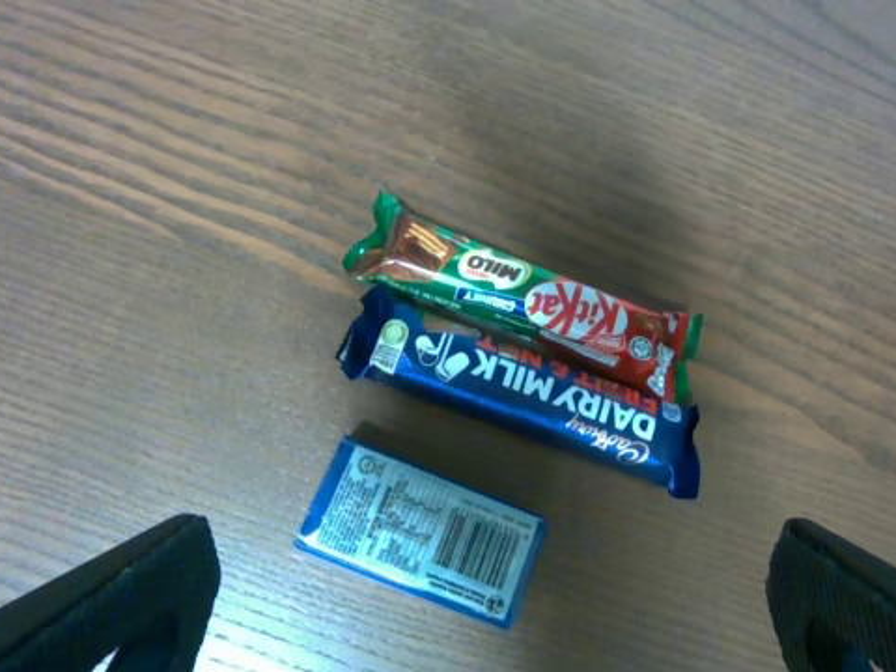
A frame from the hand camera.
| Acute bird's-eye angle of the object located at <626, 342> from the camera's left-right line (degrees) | 20 |
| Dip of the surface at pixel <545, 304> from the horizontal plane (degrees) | 9 |
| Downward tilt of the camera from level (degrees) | 74 |
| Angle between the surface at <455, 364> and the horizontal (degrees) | 8 |
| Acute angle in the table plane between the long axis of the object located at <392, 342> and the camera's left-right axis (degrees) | 20 |
